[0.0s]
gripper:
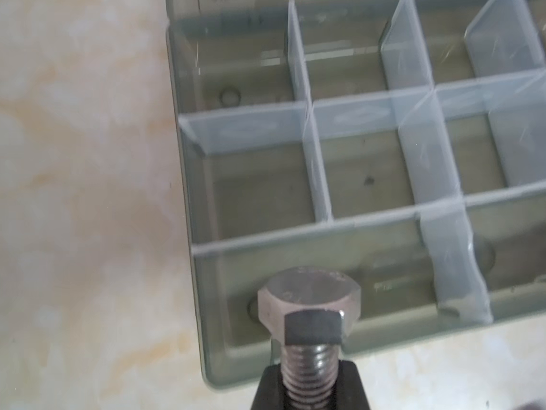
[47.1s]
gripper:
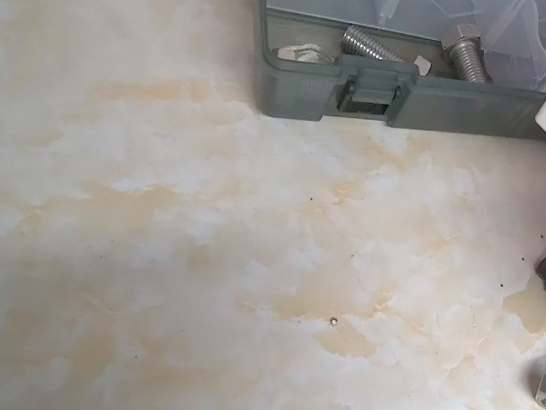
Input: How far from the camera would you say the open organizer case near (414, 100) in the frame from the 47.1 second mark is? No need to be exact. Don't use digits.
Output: Two hundred forty-three millimetres.
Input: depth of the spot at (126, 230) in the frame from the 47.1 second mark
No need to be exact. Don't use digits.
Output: Two hundred thirty-eight millimetres.
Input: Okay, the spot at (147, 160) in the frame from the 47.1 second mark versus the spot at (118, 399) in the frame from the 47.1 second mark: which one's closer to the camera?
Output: The spot at (118, 399) in the frame from the 47.1 second mark.
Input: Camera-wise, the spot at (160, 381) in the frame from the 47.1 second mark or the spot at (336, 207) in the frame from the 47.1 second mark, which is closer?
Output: The spot at (160, 381) in the frame from the 47.1 second mark.
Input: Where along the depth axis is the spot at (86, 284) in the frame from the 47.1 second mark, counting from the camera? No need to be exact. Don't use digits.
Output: Two hundred twenty-nine millimetres.
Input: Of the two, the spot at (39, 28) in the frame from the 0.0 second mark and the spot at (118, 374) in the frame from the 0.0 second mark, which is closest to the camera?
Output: The spot at (118, 374) in the frame from the 0.0 second mark.
